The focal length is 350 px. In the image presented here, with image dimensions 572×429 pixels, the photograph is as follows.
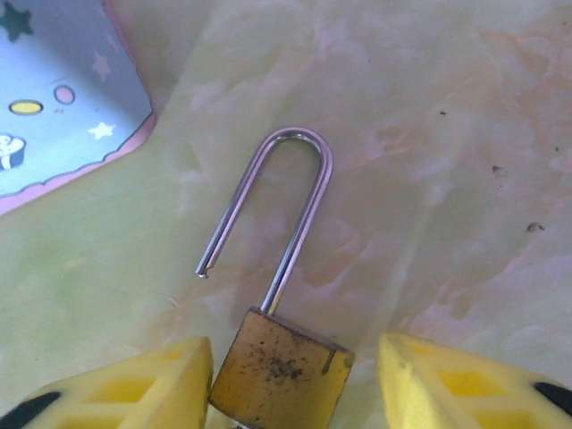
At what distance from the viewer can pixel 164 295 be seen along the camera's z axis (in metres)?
0.104

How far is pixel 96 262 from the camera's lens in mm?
108

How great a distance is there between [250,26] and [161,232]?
0.076 m

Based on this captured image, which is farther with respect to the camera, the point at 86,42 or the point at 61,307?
the point at 61,307

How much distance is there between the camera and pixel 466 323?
9.5 centimetres

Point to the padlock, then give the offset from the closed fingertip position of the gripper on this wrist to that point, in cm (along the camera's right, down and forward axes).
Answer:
(281,368), offset (-0.3, 0.2, -0.5)

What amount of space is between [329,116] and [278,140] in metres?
0.018

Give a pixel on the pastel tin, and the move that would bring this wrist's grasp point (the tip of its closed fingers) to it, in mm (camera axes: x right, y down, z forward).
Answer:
(54, 98), offset (-55, -63, -14)

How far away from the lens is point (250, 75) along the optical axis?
11.5 cm

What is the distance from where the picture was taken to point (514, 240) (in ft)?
0.320

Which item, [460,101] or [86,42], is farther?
[460,101]

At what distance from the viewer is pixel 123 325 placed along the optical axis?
10.3 centimetres

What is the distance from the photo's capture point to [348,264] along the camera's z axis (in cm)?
10.1

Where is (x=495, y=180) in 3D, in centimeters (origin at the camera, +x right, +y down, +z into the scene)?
(6.1, -1.0, 10.1)

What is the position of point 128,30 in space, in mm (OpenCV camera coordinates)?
(-57, -66, 123)

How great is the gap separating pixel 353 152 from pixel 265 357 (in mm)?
64

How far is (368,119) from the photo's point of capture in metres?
0.108

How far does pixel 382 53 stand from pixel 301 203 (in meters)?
0.056
